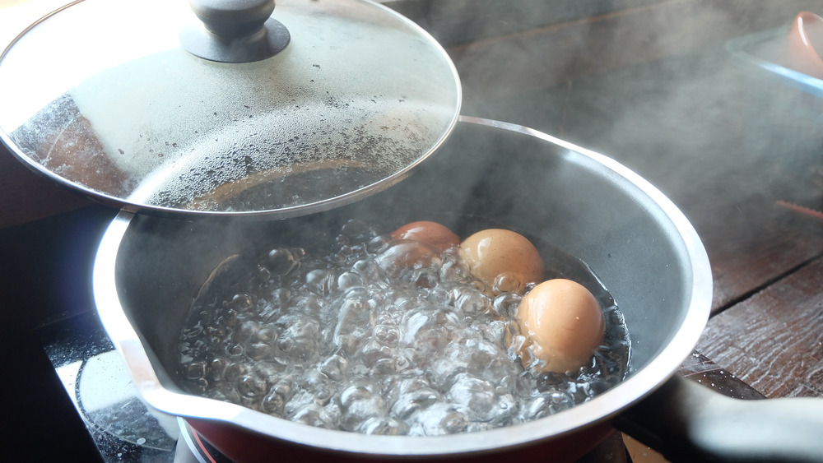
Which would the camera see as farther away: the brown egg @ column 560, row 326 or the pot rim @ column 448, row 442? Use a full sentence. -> Looking at the brown egg @ column 560, row 326 and the pot rim @ column 448, row 442, the one further back is the brown egg.
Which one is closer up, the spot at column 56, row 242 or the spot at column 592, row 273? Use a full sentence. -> Between the spot at column 592, row 273 and the spot at column 56, row 242, the nearer to the camera turns out to be the spot at column 592, row 273.
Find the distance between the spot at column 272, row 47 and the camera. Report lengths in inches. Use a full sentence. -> The distance from the camera to the spot at column 272, row 47 is 15.5 in.
